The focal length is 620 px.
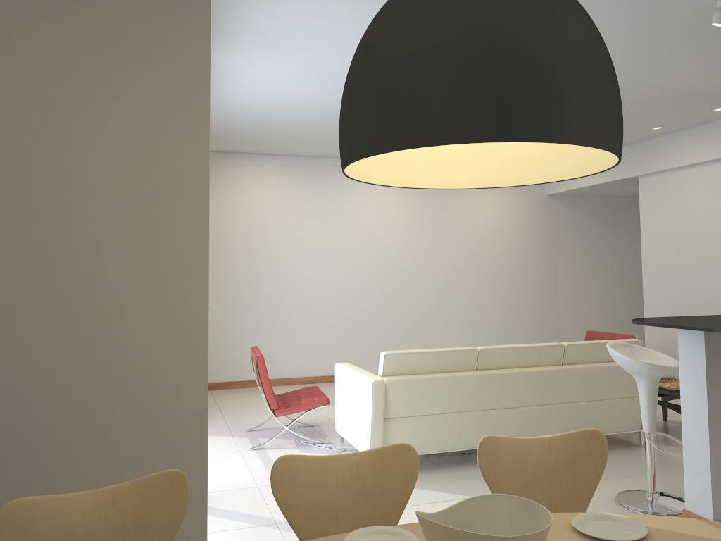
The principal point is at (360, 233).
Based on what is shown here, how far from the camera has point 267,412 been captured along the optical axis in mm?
6840

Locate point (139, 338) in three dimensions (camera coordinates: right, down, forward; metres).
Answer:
(-0.91, 0.43, 2.56)

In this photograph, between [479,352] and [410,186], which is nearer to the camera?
[410,186]

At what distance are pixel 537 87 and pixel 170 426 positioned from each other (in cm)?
213

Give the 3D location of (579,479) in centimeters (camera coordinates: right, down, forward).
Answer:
(81, 90, 230)

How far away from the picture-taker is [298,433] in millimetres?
5866

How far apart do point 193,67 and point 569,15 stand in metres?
1.93

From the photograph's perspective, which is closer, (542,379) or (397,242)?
(542,379)

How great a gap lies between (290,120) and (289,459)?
17.1 ft

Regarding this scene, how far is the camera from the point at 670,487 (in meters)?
4.31

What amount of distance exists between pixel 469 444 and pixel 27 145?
372 cm

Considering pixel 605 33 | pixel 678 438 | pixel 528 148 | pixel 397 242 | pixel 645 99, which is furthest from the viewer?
pixel 397 242

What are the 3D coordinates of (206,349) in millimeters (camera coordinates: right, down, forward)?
(-651, 491, 2637)

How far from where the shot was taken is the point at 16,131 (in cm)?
247

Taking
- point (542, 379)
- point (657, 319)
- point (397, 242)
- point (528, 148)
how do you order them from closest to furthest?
1. point (528, 148)
2. point (657, 319)
3. point (542, 379)
4. point (397, 242)

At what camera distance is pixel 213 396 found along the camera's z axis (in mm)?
7766

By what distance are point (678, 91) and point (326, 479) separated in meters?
5.38

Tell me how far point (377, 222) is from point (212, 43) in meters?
4.90

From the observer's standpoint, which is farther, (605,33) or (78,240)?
(605,33)

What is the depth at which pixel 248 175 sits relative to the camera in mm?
8583

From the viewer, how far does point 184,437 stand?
8.48 ft

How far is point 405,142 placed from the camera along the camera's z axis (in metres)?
1.12

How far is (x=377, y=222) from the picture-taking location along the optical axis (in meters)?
9.14
